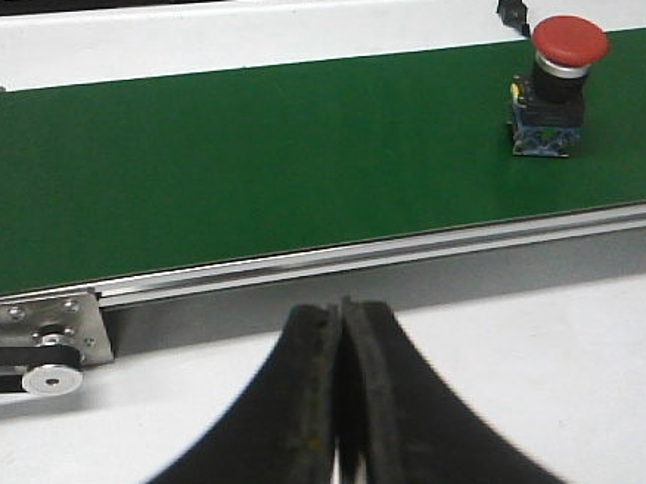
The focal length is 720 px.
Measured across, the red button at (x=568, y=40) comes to 4 cm.
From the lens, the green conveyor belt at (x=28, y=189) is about 39 cm away.
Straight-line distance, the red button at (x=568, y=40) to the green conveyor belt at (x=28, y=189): 29 cm.
